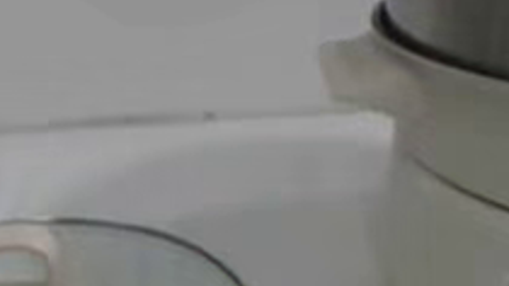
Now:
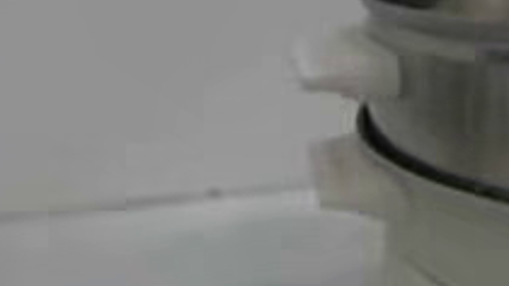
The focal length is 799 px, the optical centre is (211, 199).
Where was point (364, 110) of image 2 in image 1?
[382, 9]
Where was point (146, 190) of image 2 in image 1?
[140, 108]
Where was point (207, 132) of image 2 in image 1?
[206, 49]
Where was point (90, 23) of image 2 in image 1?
out of view
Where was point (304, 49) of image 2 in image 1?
out of view
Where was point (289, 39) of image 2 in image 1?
out of view
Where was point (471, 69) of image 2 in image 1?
out of view
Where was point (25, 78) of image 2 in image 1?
out of view
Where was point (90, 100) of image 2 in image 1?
[87, 9]
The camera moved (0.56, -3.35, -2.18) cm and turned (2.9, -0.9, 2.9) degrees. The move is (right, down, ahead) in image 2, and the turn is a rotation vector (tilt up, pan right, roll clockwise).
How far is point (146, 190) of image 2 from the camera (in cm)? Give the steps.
Match in image 1: (140, 108)
Lens distortion: small
Corrected for the turn = (140, 108) rotated by (-2.9, 0.9, -2.9) degrees = (149, 152)
Disparity in y = 152 - 190 = -38 px
Pixels from centre = 152 - 199 = -47 px
Depth = (focal length * move down - pixels from centre * move ahead) / disparity = (799 * (-3.35) - (-47) * (-2.18)) / (-38) = (-2676.65 - 102.46) / (-38) = -2779.11 / (-38) = 73.1 cm
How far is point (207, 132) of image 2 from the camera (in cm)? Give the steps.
Match in image 1: (206, 49)
Lens distortion: small
Corrected for the turn = (206, 49) rotated by (-2.9, 0.9, -2.9) degrees = (212, 91)
Disparity in y = 91 - 132 = -41 px
Pixels from centre = 91 - 199 = -108 px
Depth = (focal length * move down - pixels from centre * move ahead) / disparity = (799 * (-3.35) - (-108) * (-2.18)) / (-41) = (-2676.65 - 235.44) / (-41) = -2912.09 / (-41) = 71.0 cm
